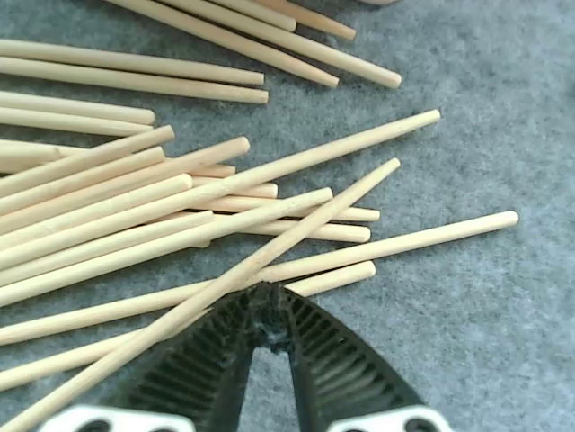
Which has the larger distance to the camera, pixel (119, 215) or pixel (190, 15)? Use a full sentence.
Of pixel (119, 215) and pixel (190, 15), the camera is farther from pixel (190, 15).

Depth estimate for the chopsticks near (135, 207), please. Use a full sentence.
In camera coordinates, the chopsticks near (135, 207) has a depth of 131 mm.

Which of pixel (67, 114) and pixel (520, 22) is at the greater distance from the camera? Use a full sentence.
Of pixel (67, 114) and pixel (520, 22), the one with the larger depth is pixel (520, 22).

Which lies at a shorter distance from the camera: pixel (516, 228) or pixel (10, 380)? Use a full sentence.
Comparing pixel (516, 228) with pixel (10, 380), the nearer to the camera is pixel (10, 380).

